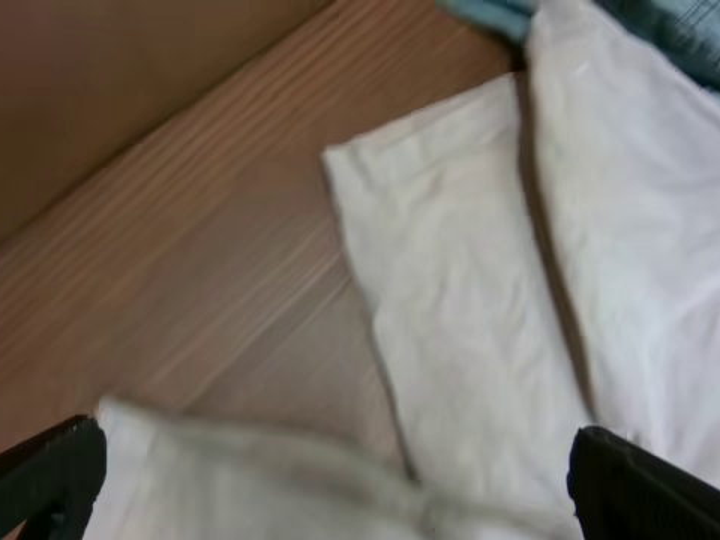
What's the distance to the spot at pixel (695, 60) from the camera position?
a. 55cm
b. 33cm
b
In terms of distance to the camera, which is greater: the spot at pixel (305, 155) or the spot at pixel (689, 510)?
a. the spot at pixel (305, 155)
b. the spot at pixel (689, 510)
a
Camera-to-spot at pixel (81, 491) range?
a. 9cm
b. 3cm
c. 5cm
a
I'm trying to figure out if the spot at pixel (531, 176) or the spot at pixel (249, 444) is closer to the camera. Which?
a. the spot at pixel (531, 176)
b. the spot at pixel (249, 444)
b
